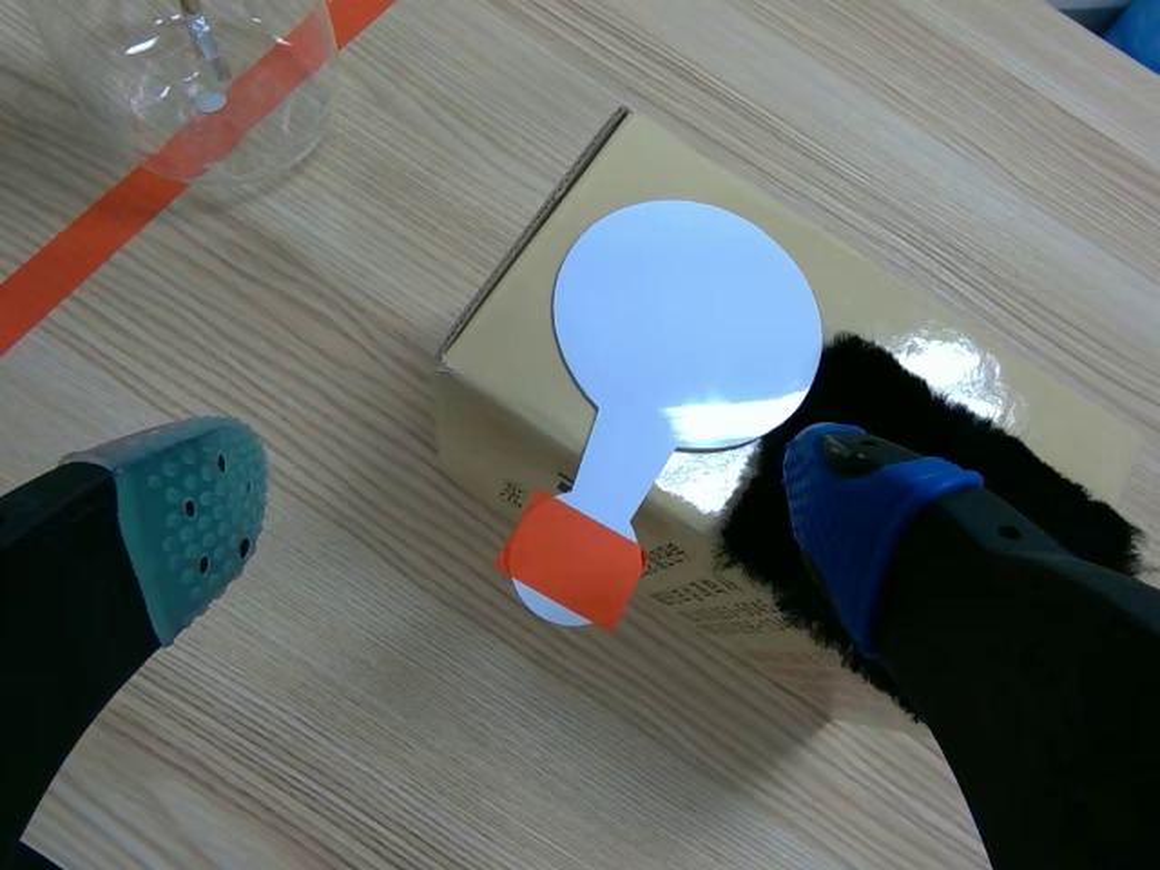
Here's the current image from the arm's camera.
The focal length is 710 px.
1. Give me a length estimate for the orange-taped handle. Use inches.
Around 1.2 inches
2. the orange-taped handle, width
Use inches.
Around 0.8 inches
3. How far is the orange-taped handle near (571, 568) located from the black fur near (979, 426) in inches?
Around 4.4 inches
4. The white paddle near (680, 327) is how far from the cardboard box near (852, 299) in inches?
Around 2.0 inches
